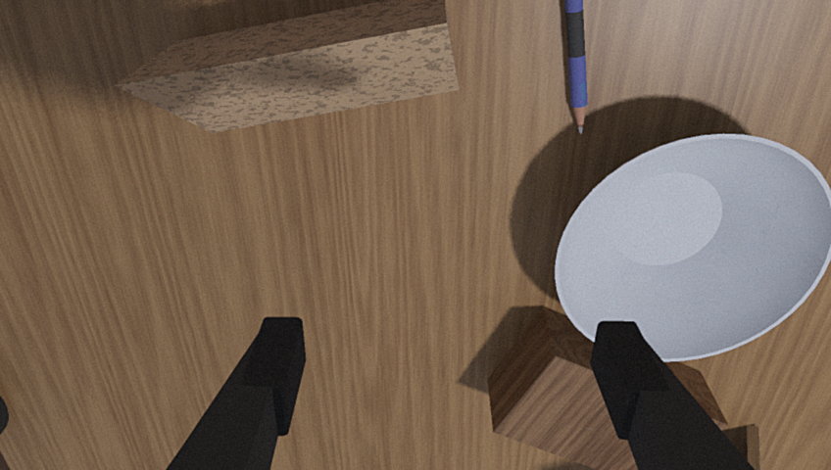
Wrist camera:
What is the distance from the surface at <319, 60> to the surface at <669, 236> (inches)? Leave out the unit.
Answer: 9.5
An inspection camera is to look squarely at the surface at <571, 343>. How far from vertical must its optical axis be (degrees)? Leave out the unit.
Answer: 90
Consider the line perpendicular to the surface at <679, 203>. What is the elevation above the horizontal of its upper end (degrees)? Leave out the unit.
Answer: 90
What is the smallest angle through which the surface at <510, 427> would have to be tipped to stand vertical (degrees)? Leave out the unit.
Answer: 90
